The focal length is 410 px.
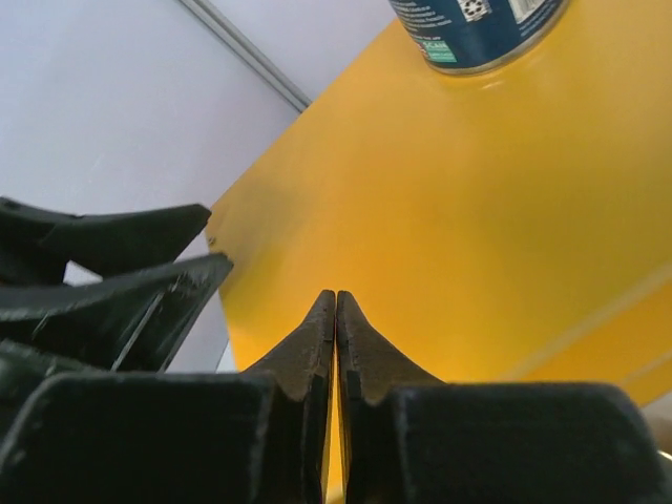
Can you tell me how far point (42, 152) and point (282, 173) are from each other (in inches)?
20.06

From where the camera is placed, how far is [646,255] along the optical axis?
146mm

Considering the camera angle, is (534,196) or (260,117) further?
(260,117)

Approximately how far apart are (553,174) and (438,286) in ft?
0.228

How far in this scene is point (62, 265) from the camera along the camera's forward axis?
0.833 feet

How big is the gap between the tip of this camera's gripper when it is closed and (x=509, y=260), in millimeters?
80

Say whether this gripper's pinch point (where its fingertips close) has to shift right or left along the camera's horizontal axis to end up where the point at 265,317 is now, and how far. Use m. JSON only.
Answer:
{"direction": "left", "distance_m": 0.044}

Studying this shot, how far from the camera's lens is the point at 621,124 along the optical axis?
167 millimetres

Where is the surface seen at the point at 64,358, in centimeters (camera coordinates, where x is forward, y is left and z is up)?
(19.1, 13.0, -5.0)

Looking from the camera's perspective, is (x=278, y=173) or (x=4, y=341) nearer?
(x=4, y=341)

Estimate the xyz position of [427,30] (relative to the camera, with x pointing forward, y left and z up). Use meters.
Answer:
(0.208, -0.045, 0.113)

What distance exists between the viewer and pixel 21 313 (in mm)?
175

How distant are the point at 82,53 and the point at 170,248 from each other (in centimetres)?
52.8

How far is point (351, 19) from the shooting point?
634 mm

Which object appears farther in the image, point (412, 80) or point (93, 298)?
point (412, 80)

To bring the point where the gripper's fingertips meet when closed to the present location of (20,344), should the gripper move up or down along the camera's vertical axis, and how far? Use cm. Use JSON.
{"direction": "down", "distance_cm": 2.5}

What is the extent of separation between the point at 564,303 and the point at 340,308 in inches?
3.66

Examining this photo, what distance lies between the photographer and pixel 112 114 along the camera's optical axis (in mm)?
663

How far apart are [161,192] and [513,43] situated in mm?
675

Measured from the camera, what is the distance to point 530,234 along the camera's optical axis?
173mm

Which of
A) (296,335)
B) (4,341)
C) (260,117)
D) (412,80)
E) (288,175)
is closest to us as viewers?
(296,335)

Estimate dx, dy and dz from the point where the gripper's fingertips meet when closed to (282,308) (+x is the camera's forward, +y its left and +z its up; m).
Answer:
(0.097, 0.032, -0.017)

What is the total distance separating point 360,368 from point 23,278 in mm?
228

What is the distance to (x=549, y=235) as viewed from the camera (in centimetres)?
16.8

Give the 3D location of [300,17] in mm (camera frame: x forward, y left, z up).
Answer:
(671, 64, 387)

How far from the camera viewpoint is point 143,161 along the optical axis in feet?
2.324

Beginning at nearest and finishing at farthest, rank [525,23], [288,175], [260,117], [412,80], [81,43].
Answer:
1. [525,23]
2. [412,80]
3. [288,175]
4. [81,43]
5. [260,117]
